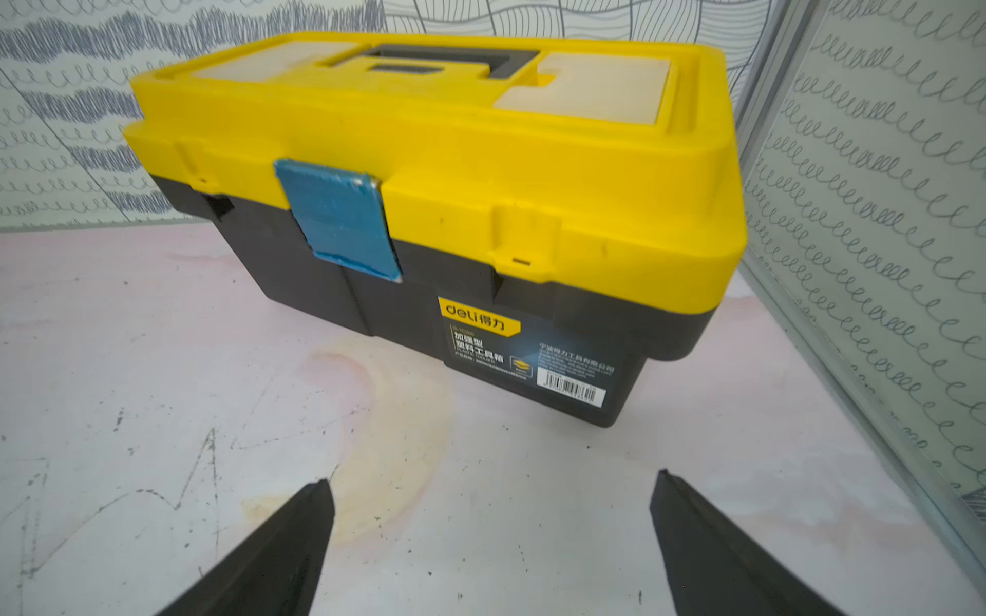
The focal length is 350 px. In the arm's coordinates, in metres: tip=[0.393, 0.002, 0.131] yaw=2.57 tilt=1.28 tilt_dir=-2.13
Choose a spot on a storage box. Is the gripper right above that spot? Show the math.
Storage box: pixel (484, 199)
Spot straight below the gripper: (497, 592)
Error right in the image ~ -0.001 m
Error up in the image ~ 0.096 m
Image right, in the arm's axes = (cos(yaw), sin(yaw)) = (cos(2.57), sin(2.57)) = (-0.841, 0.541)
Image up, in the arm's axes = (-sin(yaw), cos(yaw)) = (-0.541, -0.841)
Move = error right * image right + error up * image up = -0.001 * (-0.841, 0.541) + 0.096 * (-0.541, -0.841) = (-0.051, -0.081) m
Goal = tip + move = (0.393, 0.002) + (-0.051, -0.081) = (0.342, -0.079) m
Distance to move = sqrt((-0.051)**2 + (-0.081)**2) = 0.096 m
Lined up (within 0.02 m)? 0.096 >= 0.02, so no
